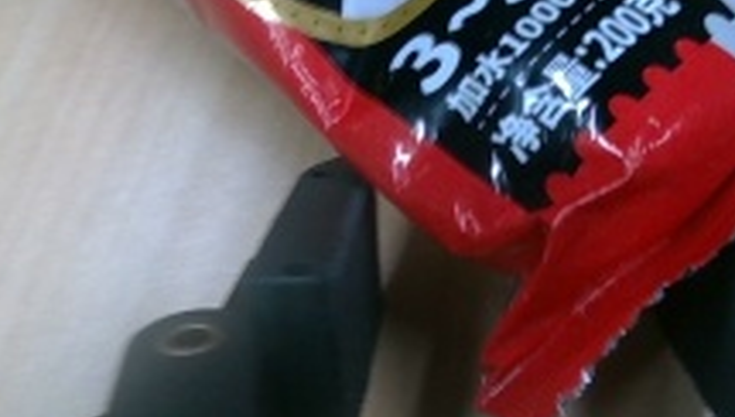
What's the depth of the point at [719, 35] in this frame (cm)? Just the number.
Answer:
7.4
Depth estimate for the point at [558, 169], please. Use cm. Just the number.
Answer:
7.5
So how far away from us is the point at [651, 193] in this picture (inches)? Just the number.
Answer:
2.9
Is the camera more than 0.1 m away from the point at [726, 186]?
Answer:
No.
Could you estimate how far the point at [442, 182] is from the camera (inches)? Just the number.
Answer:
3.1
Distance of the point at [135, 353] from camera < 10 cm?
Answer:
Yes.
